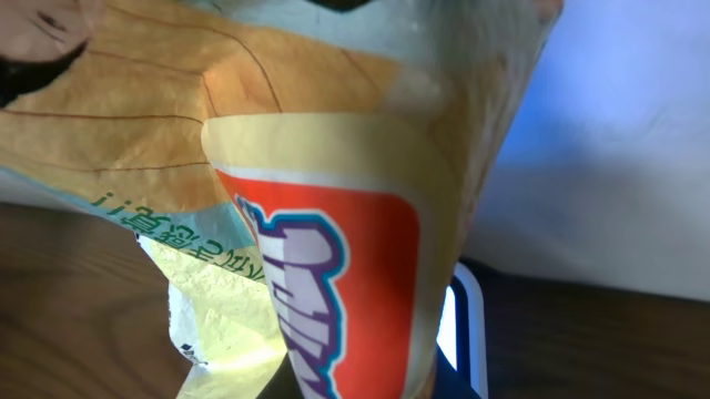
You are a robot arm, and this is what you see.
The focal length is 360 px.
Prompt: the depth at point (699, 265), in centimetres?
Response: 20.2

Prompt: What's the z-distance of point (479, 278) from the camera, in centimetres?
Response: 27.3

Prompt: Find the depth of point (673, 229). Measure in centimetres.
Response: 18.9

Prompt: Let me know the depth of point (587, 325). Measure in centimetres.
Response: 23.4

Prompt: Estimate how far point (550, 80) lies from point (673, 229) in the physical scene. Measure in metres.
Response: 0.115

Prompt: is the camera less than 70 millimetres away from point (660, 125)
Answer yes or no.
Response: No

